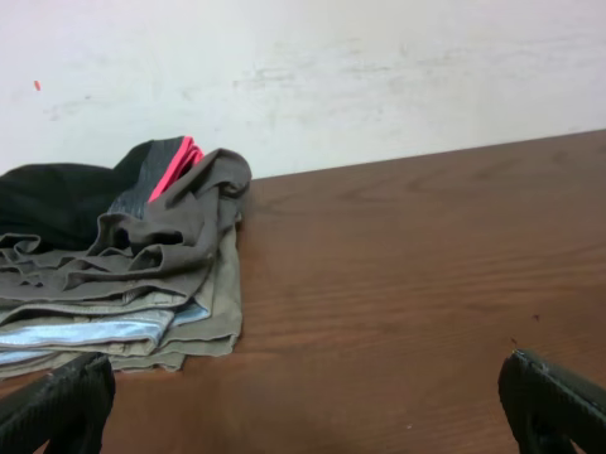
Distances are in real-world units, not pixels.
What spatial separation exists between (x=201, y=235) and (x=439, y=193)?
1.093 feet

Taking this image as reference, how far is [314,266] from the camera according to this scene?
1.381 ft

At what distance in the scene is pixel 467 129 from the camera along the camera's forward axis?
0.656 meters

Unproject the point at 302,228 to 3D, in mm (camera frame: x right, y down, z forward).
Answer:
(-1, 2, 489)

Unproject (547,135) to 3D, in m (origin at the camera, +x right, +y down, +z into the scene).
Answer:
(0.418, -0.157, 0.691)

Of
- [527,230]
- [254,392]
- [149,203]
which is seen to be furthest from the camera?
[527,230]

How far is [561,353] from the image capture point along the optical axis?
30.2 centimetres

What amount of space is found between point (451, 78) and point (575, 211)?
0.262 meters

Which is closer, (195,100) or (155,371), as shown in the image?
(155,371)

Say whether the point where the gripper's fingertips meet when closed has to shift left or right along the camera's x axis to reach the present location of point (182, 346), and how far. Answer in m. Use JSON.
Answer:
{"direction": "left", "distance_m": 0.095}

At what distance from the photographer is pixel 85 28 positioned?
0.489 m

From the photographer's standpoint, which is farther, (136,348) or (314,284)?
(314,284)

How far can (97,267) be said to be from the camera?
0.331 m

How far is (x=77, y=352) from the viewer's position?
1.007 ft

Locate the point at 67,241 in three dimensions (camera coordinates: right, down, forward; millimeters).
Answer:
(-217, 13, 379)

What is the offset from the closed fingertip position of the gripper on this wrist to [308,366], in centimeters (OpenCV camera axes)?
(0.4, 7.2, 21.6)

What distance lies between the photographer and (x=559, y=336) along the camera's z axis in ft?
1.039

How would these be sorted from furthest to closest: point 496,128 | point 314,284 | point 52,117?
point 496,128 > point 52,117 > point 314,284

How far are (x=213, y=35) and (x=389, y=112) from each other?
0.271 m

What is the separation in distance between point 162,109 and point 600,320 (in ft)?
1.768

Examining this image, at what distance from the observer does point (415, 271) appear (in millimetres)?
400

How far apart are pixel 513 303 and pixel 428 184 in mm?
248

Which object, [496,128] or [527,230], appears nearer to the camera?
[527,230]

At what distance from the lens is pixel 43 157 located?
0.551 metres

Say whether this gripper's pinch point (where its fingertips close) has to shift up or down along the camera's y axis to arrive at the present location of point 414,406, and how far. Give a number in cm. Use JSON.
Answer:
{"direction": "down", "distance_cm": 8.8}

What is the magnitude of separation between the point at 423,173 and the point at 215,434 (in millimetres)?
462

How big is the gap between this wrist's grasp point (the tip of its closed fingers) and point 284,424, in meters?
0.200
